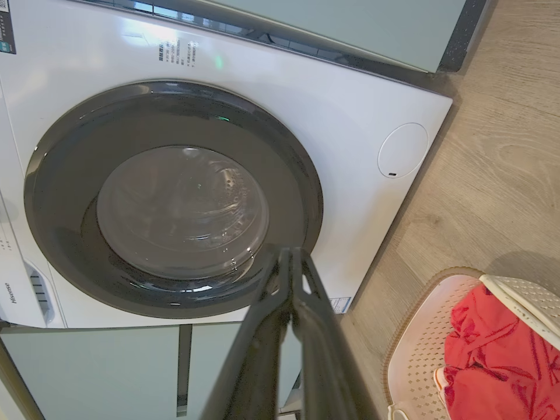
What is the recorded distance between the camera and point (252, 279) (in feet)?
2.088

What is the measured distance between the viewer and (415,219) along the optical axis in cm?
63.7

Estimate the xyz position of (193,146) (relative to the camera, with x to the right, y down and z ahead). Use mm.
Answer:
(-137, -101, 462)

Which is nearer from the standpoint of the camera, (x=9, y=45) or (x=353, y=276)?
(x=9, y=45)

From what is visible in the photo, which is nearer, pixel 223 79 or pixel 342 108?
pixel 223 79

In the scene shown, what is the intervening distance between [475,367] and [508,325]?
0.328 feet

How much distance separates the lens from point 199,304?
0.634 meters

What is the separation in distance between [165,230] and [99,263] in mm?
129

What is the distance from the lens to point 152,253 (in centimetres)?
57.9

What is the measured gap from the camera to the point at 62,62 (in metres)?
0.379

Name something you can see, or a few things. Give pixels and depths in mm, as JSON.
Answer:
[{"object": "laundry basket", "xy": [423, 345], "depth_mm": 468}]

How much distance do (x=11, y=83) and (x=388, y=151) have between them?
60.2 centimetres

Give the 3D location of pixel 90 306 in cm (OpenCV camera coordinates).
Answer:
(-39.7, 20.2, 60.5)

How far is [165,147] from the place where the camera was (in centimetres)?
46.4

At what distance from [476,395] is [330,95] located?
51.0 centimetres

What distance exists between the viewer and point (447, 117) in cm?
57.4

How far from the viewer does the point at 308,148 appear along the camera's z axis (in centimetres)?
51.1

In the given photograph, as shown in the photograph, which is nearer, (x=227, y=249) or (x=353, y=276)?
(x=227, y=249)
